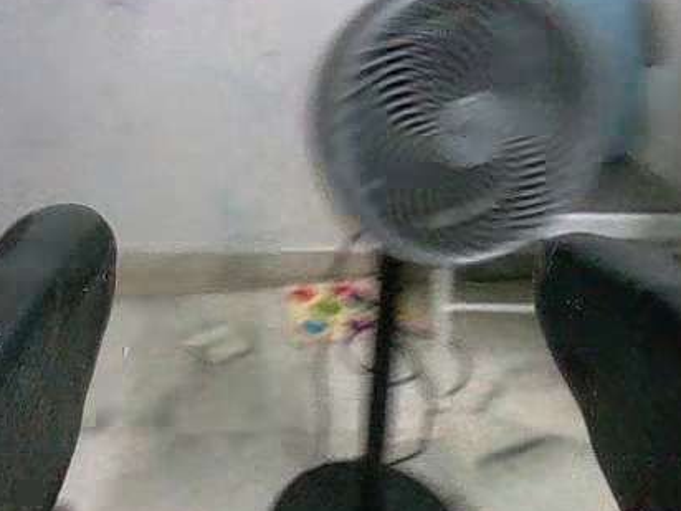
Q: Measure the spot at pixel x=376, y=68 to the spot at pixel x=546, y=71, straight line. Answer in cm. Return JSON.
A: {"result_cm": 15.4}
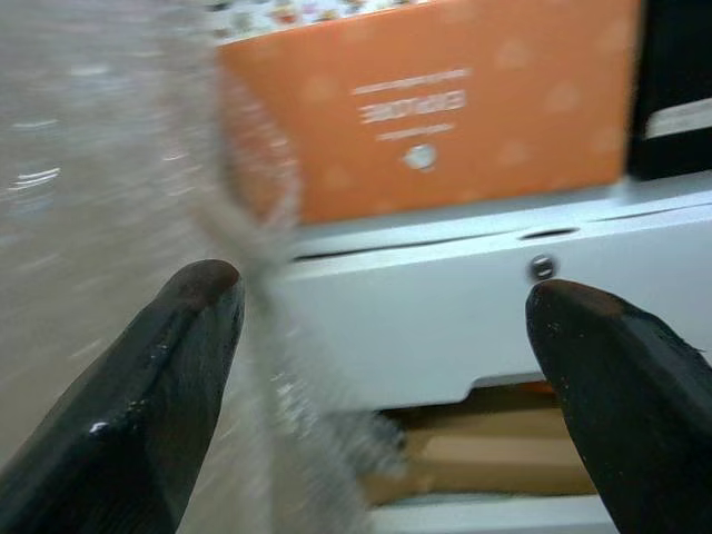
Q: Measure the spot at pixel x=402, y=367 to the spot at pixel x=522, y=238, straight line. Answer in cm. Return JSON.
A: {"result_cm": 13.1}
